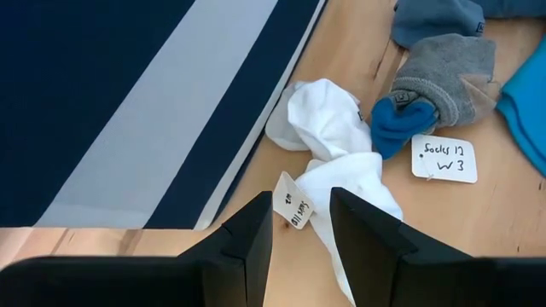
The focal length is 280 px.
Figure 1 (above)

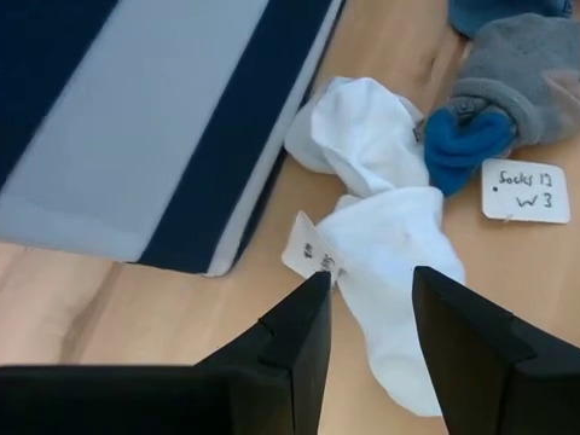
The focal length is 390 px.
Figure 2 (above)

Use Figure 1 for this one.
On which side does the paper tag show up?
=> Right.
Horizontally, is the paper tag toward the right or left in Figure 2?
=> Right.
